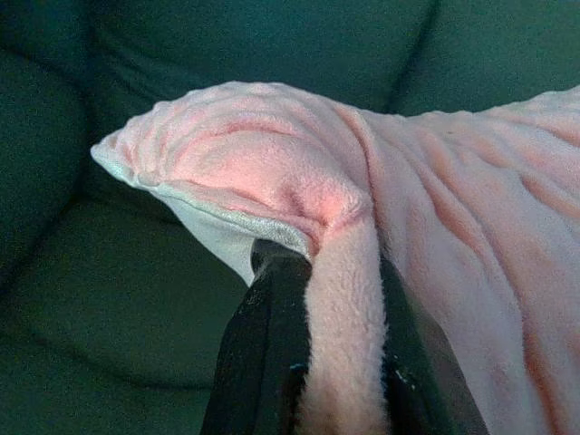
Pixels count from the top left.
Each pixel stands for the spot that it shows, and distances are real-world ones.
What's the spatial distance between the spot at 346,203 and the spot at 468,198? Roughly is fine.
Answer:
7 cm.
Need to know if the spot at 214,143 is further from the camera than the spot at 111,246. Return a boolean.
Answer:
False
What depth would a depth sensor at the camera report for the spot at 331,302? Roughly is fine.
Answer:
6 cm.
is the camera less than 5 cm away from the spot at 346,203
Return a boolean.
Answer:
False
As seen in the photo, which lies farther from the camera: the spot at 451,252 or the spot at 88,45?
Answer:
The spot at 88,45.
